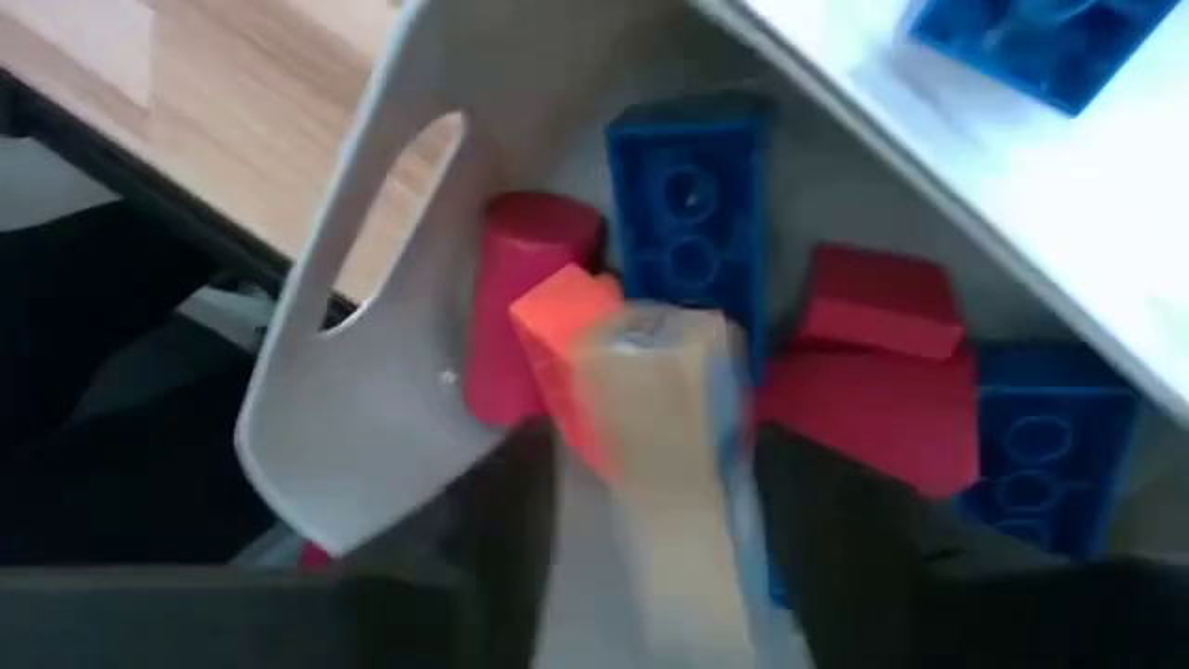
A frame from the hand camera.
Before I do anything, I need to know how wide the red block at pixel column 881, row 307 is. In metres, please.
0.030
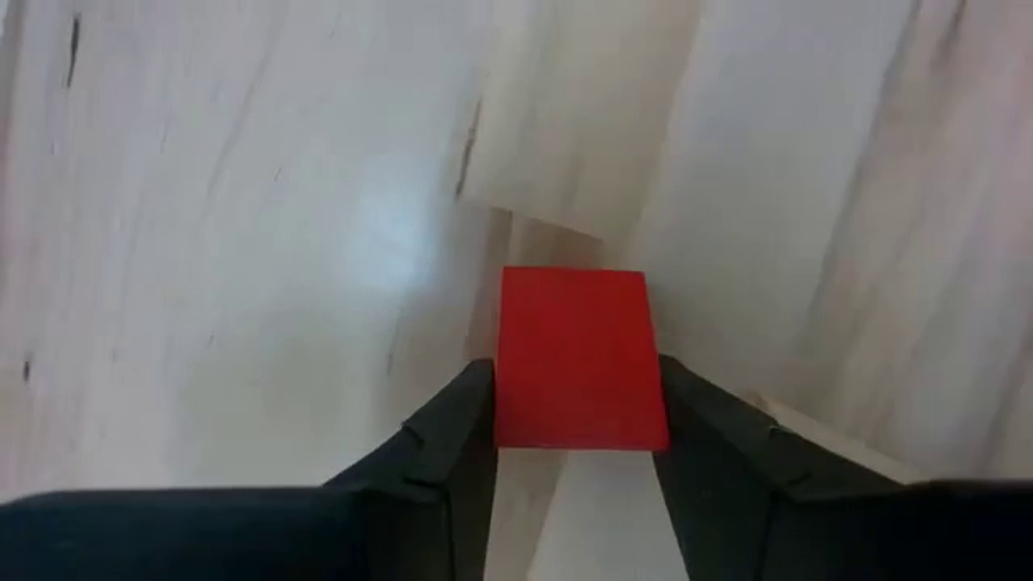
Before I do anything, I need to know how wide the smooth red block is. In metres, please.
0.030
